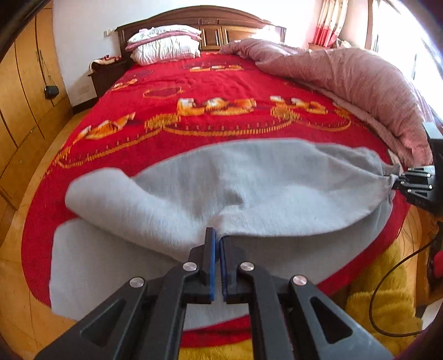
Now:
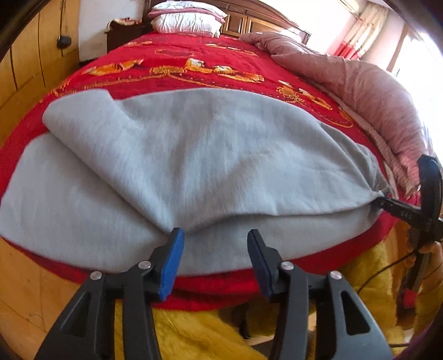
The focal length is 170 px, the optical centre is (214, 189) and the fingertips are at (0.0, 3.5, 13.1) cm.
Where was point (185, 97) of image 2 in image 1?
[189, 162]
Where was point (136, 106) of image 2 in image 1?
[148, 181]
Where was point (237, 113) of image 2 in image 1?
[237, 168]
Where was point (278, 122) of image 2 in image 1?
[276, 164]
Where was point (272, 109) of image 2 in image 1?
[268, 154]
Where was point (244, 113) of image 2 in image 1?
[244, 166]
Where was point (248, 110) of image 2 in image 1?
[246, 162]
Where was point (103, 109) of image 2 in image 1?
[120, 188]
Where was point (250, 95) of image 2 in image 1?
[245, 144]
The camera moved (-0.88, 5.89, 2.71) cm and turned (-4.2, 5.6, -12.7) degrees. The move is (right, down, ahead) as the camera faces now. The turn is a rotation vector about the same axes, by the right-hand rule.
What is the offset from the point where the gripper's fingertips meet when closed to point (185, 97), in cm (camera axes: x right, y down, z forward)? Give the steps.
In image 1: (189, 162)
Lens distortion: too large to triangulate
Depth ≈ 18.5 cm
Right of the camera ≈ -3.5 cm
Down from the camera ≈ -11.2 cm
Offset = (right, down, depth) − fingertips = (-3.5, -11.2, 18.5) − (0.0, 3.5, 13.1) = (-3.5, -14.7, 5.4) cm
Between the fingers? no
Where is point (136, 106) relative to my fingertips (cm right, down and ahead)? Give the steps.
In image 1: (148, 181)
Lens distortion: too large to triangulate
Depth ≈ 17.0 cm
Right of the camera ≈ -9.2 cm
Down from the camera ≈ -9.9 cm
Offset = (right, down, depth) − fingertips = (-9.2, -9.9, 17.0) − (0.0, 3.5, 13.1) = (-9.2, -13.4, 3.9) cm
Between the fingers? no
